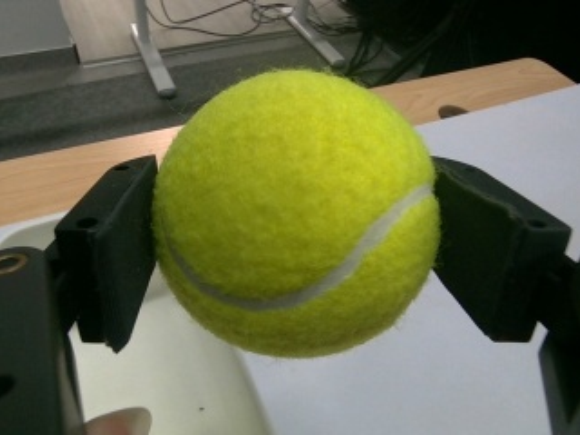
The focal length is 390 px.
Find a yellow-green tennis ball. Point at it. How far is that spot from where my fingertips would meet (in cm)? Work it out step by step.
Where the fingertips would meet: pixel (281, 200), depth: about 10.8 cm
Yellow-green tennis ball: pixel (294, 205), depth: about 6.1 cm
Forward = object depth - fingertip depth = 6.1 - 10.8 = -4.7 cm
Right of the fingertips: about 0.0 cm
Down from the fingertips: about 0.3 cm
Total distance = sqrt(forward^2 + right^2 + down^2) = sqrt((-4.7)^2 + 0.0^2 + 0.3^2) = 4.7 cm
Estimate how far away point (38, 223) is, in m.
0.20
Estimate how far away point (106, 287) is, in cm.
7.5
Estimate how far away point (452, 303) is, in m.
0.31
